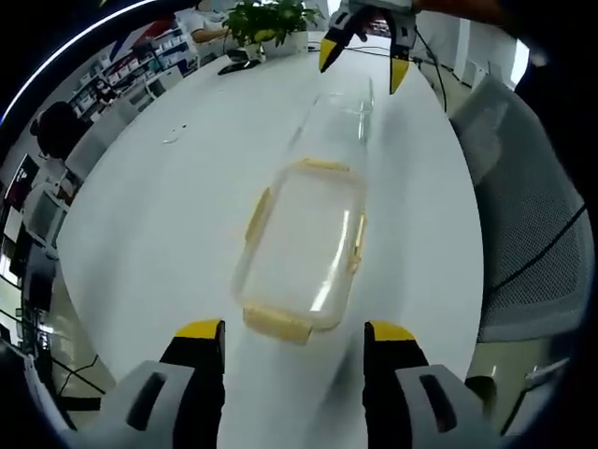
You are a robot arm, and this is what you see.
- Say the depth of the white bench @ (159,234). Report lengths in centimetres.
- 23.4 cm
- depth from camera for the yellow latches @ (276,324)
Report lengths in centimetres.
- 16.7 cm
- Quick one: depth of the spot at (240,70) (centimetres)?
- 54.5 cm
- what is distance of the spot at (330,129) to the camera
Report lengths in centimetres.
- 28.1 cm
- Checking: how far is the spot at (248,328) from my camera right now (centimetres)?
- 16.7 cm
- How far away from the viewer does the spot at (151,314) sit (centimetres)?
- 18.2 cm
